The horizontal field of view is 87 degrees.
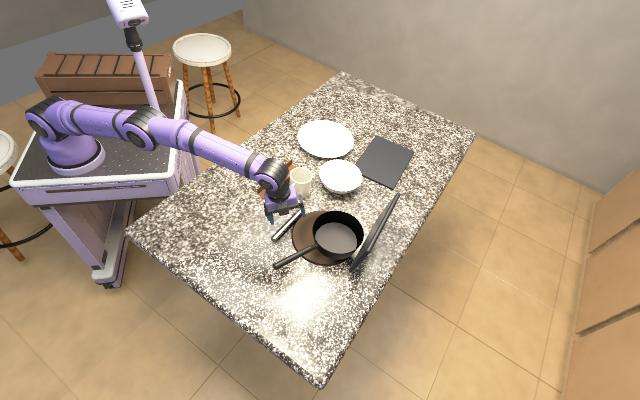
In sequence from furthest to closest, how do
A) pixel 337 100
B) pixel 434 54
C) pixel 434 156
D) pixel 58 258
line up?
pixel 434 54, pixel 58 258, pixel 337 100, pixel 434 156

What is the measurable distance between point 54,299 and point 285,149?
1.620 m

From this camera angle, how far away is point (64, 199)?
4.419 feet

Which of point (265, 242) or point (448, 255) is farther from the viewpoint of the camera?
point (448, 255)

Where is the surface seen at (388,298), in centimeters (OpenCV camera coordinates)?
(43.4, 62.4, 214.1)

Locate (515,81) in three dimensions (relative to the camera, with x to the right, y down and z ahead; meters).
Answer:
(1.639, -0.994, 2.833)

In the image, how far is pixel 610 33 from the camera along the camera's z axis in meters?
2.321

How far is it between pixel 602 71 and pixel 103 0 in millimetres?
4969

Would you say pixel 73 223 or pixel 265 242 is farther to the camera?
pixel 73 223

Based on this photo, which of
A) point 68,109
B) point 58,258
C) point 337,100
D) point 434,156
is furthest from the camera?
point 58,258

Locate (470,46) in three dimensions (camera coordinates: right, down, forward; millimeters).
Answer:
(1276, -1302, 2865)

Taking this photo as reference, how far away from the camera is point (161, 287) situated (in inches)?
79.82

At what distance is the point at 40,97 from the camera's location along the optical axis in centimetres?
297.9

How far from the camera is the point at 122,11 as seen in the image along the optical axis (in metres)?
1.019

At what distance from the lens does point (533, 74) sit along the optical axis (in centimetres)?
272.8

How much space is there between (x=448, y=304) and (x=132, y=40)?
2.147 metres

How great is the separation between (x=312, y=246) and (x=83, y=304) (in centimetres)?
160.9

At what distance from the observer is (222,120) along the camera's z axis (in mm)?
3049

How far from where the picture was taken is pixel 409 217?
52.60 inches

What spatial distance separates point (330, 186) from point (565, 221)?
2369 millimetres

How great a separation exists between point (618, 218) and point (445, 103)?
1668 mm

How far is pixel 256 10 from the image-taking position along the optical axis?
12.829ft

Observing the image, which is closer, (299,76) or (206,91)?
(206,91)
